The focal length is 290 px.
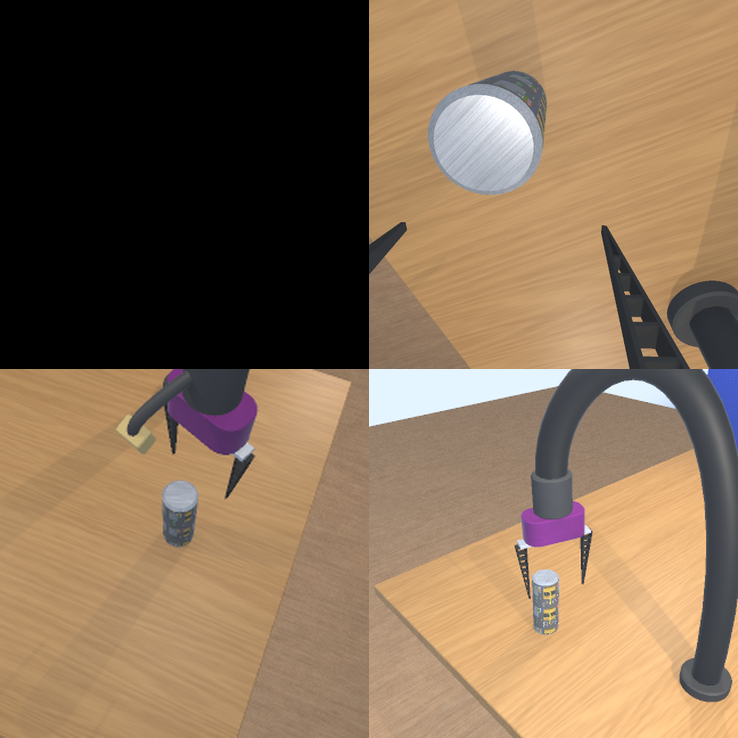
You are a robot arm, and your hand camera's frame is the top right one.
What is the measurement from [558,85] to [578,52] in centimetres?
3.1

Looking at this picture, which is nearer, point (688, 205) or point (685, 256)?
point (688, 205)

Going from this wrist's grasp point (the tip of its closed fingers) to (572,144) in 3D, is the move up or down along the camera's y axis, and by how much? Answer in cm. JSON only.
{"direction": "up", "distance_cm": 6.1}

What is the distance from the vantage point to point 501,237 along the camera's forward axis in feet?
1.021

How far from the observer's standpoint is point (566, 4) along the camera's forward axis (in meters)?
0.225

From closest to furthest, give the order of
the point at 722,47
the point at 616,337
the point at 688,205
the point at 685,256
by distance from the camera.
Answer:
the point at 722,47 < the point at 688,205 < the point at 685,256 < the point at 616,337

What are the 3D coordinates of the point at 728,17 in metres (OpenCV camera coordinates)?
(0.138, -0.132, 0.229)

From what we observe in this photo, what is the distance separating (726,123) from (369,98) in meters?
0.316

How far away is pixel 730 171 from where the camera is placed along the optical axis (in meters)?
0.282

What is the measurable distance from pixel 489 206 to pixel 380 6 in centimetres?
18.7

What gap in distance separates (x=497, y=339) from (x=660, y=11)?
39.7cm

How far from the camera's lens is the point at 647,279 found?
33.5cm

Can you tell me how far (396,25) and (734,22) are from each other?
0.268 m

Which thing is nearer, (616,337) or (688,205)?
(688,205)

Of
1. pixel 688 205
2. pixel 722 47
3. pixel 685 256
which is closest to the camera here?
pixel 722 47

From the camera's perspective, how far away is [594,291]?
342 mm

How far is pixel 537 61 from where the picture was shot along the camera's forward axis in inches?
9.51

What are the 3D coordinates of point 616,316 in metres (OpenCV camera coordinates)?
(0.077, 0.163, 0.358)

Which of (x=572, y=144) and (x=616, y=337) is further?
(x=616, y=337)

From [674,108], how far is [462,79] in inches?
7.33

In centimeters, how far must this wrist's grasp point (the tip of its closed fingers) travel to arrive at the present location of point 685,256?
24.7

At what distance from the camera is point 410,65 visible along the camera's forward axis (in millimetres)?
242

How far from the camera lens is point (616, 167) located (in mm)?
279

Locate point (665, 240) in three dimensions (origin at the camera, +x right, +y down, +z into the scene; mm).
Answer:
(121, 60, 314)

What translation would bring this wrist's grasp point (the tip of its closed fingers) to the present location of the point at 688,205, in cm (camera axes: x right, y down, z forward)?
(16.5, -0.2, 14.0)

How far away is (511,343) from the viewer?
1.235ft
